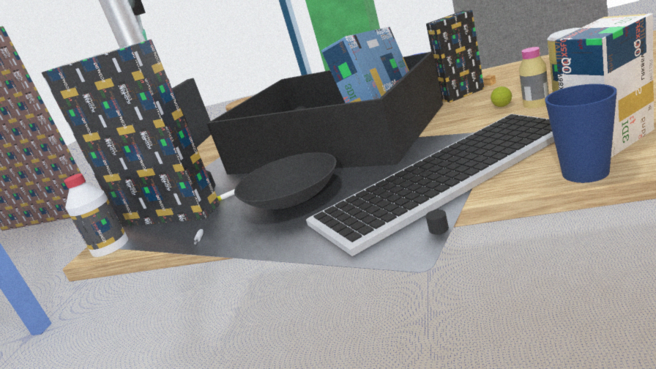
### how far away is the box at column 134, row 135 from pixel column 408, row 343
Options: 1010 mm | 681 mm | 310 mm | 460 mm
1010 mm

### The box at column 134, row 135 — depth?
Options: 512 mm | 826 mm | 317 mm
826 mm

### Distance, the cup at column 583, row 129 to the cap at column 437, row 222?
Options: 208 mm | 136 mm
208 mm

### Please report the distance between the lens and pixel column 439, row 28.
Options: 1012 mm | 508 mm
1012 mm

